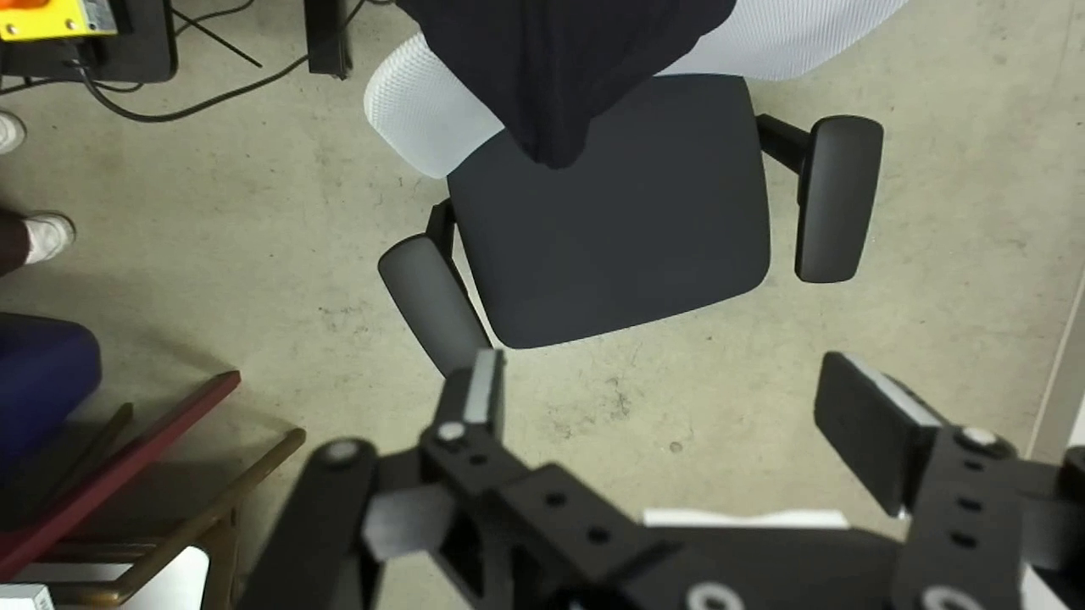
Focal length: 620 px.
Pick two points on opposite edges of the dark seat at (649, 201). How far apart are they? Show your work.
True size ~ 70.2 cm
Edges: (378, 265), (879, 148)
Size in the image = sqrt((879 - 378)**2 + (265 - 148)**2) = 514 px
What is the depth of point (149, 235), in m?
1.433
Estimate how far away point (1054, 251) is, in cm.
152.8
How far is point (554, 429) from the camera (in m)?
1.653
